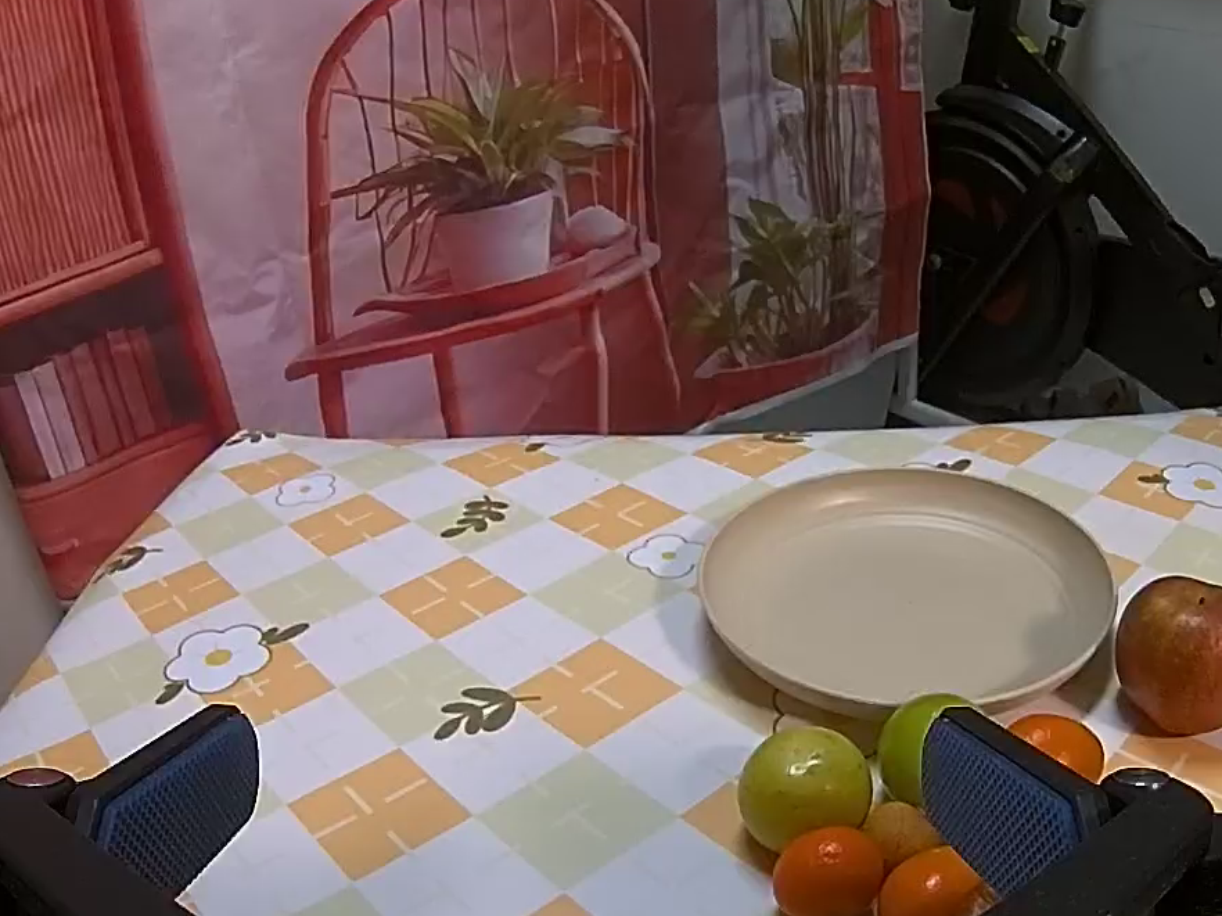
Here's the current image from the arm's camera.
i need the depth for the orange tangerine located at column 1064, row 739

It's roughly 35.1 centimeters from the lens.

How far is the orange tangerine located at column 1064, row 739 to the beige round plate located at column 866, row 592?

Roughly 15.3 centimeters in a straight line.

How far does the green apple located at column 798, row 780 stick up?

It's 4.2 centimeters tall.

